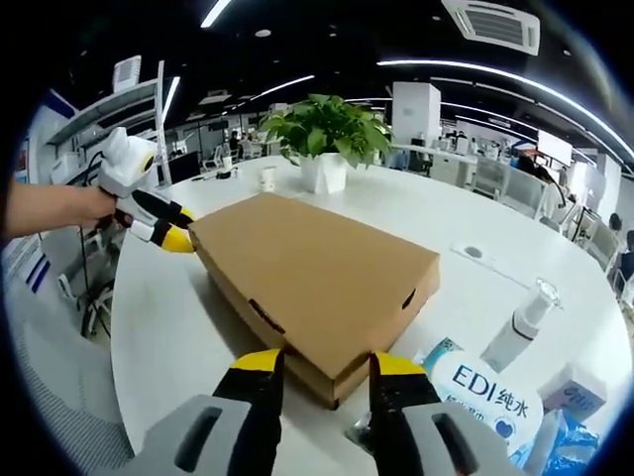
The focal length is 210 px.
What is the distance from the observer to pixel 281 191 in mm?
652

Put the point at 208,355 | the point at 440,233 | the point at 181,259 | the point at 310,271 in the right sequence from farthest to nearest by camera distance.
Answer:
1. the point at 440,233
2. the point at 181,259
3. the point at 208,355
4. the point at 310,271

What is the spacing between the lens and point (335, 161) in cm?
55.9

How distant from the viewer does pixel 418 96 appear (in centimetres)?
373.5

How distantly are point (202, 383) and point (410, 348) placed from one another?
0.731 ft

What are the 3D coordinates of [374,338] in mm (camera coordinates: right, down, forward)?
(28, 49, 116)

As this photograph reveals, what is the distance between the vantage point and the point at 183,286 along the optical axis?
10.97 inches

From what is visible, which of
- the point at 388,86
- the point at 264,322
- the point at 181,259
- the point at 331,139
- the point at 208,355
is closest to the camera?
the point at 264,322

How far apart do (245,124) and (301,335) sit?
7304 millimetres

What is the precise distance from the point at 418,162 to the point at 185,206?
14.368 feet

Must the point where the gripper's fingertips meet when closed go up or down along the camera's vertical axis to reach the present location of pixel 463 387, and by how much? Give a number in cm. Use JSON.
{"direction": "down", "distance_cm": 3.3}

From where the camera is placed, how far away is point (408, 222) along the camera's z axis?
45.0 centimetres

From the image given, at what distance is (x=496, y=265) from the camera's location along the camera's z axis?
12.20 inches

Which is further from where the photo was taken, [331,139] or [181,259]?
[331,139]

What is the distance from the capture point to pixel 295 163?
70.6 cm

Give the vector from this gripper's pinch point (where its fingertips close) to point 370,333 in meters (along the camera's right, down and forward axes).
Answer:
(0.014, -0.010, -0.013)

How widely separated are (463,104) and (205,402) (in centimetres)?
703.1

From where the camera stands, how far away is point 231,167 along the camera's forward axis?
1283 millimetres

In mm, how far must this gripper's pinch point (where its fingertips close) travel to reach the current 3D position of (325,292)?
36

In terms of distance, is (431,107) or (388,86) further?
(388,86)

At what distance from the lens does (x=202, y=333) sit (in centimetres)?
20.9

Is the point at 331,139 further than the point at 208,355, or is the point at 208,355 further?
the point at 331,139

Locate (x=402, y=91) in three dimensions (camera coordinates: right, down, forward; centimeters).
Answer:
(192.5, -421.8, 389.0)

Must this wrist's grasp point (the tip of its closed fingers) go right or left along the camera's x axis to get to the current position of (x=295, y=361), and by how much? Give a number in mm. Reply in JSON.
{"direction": "left", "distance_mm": 31}

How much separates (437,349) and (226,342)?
0.706 feet

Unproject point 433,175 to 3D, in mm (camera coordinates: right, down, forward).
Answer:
(1572, -1203, 2664)

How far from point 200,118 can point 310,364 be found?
23.988ft
